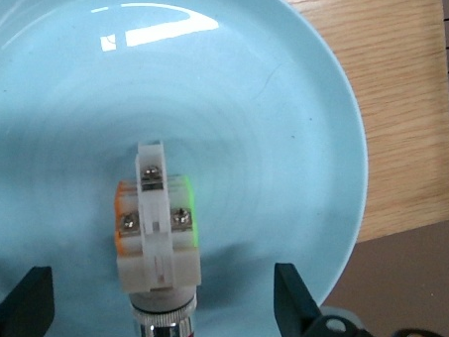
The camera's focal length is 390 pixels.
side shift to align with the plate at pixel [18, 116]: left 2.4 in
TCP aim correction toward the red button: left 0.1 in, up 0.9 in
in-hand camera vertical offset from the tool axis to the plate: up 2.7 in
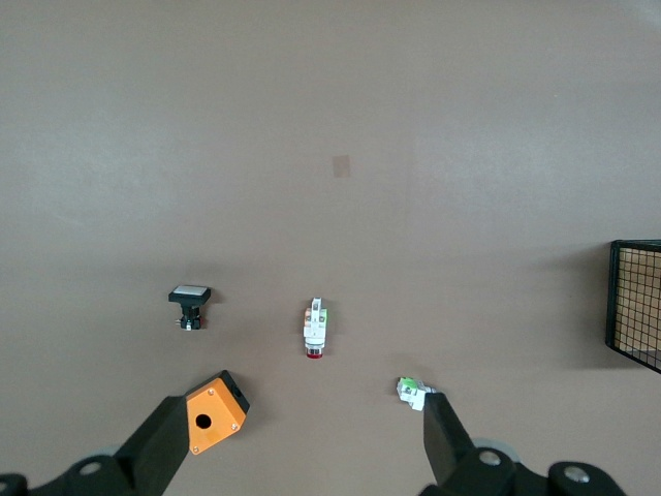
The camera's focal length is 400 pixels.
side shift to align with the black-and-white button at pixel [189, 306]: left 7.5 in
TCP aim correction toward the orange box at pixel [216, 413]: left 5.8 in, down 7.3 in
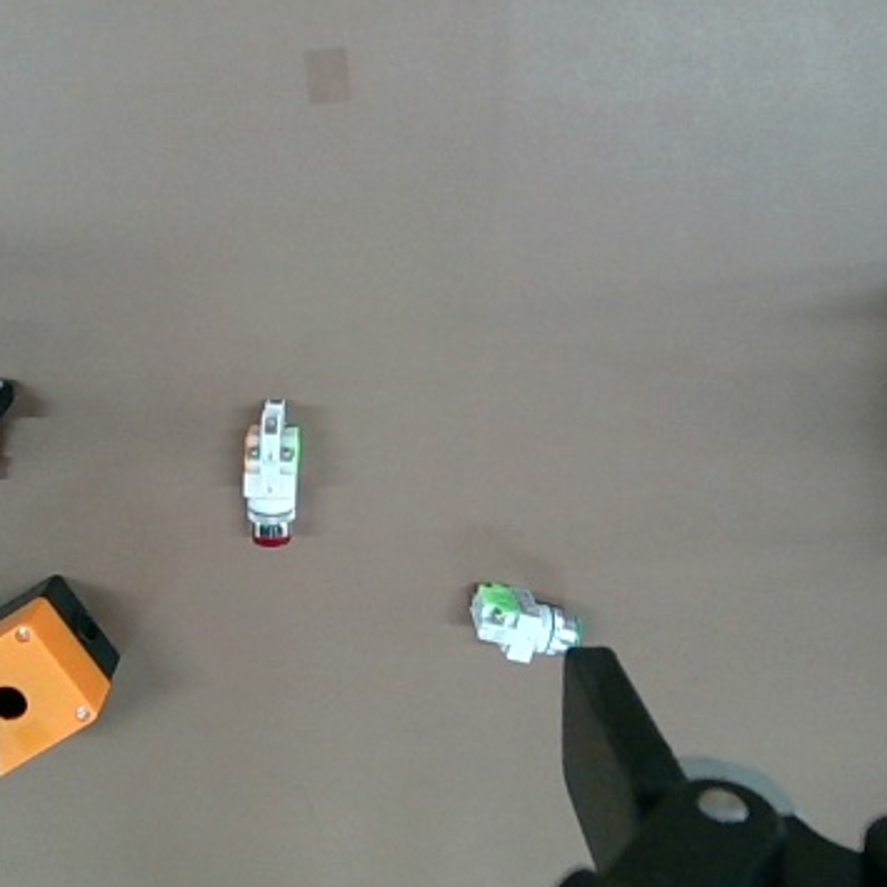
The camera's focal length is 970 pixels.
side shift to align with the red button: left 1.3 in
